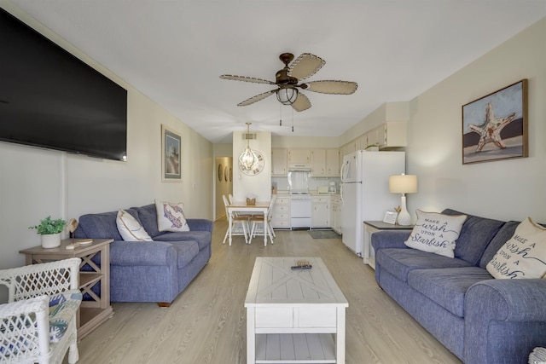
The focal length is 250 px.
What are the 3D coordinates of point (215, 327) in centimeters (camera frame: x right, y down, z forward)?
(-46, 117, 203)

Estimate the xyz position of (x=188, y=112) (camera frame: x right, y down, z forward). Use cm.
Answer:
(-146, -120, 437)

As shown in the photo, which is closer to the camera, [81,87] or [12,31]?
[12,31]

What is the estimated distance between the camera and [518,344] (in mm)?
1355

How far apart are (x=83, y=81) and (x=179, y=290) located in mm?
2130

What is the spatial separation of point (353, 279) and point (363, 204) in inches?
49.4

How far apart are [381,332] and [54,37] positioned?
3585 millimetres

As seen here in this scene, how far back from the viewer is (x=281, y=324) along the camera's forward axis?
1489mm

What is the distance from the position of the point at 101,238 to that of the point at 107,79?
5.14 feet

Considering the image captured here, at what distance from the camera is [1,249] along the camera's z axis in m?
1.73

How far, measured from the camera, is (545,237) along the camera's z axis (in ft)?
5.21

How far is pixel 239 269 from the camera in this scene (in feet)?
11.1

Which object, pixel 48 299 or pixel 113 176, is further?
pixel 113 176

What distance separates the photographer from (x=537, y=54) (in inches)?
78.5

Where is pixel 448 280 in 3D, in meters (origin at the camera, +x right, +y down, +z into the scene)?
(1.24, 0.69, 1.78)

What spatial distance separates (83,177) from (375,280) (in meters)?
3.31

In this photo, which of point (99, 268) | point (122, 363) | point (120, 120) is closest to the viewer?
point (122, 363)

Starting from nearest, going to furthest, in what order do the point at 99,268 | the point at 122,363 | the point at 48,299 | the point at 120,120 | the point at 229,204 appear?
1. the point at 48,299
2. the point at 122,363
3. the point at 99,268
4. the point at 120,120
5. the point at 229,204

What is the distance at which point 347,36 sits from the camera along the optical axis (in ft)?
6.95

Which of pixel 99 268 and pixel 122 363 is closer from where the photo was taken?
pixel 122 363

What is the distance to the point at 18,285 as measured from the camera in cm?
158

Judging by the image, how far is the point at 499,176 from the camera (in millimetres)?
2344

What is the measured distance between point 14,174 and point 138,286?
1.31 meters
